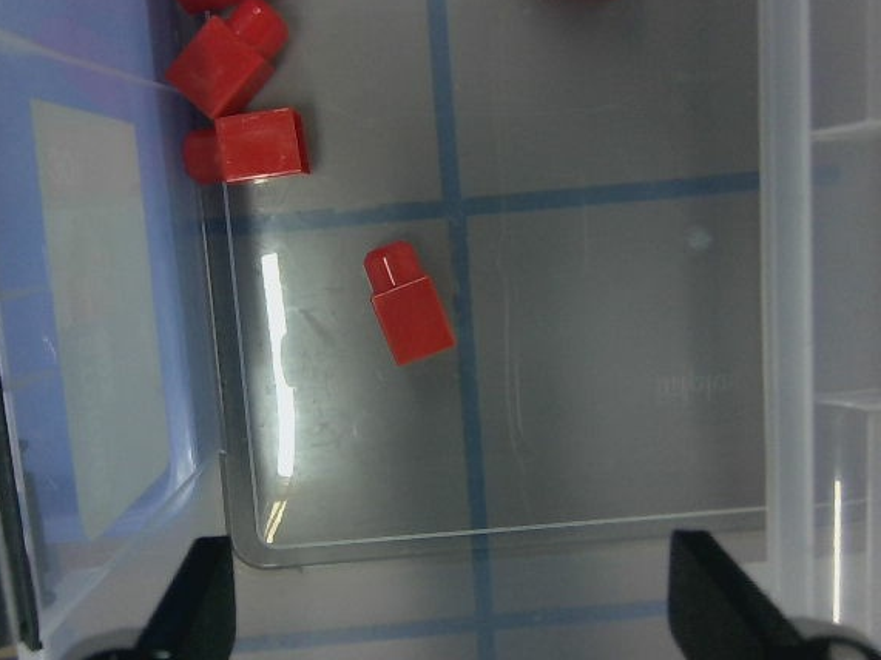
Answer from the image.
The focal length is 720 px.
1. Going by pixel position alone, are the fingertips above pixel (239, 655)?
yes
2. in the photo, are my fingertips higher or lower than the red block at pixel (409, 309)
lower
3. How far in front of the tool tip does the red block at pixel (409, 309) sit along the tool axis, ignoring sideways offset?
about 192 mm
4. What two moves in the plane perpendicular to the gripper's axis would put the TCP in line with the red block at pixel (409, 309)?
left 5 mm, up 28 mm
